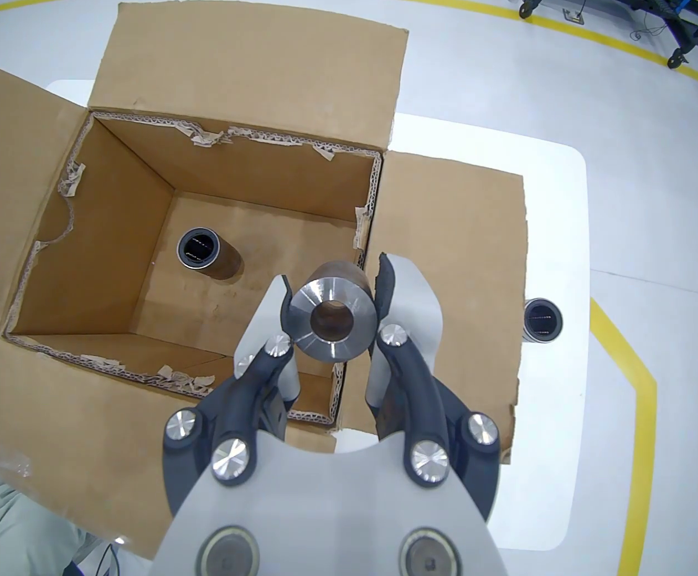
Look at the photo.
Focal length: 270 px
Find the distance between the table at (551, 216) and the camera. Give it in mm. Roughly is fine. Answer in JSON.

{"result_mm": 397}

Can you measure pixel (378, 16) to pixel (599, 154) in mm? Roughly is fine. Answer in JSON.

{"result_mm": 1285}

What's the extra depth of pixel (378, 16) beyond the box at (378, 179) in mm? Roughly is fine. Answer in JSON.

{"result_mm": 1013}

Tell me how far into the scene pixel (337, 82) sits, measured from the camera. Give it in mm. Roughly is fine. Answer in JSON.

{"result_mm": 230}

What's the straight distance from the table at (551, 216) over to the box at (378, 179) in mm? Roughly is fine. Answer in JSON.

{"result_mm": 334}

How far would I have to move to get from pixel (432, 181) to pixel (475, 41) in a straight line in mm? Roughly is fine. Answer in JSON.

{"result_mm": 1651}

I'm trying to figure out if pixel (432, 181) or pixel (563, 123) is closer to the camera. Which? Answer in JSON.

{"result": "pixel (432, 181)"}

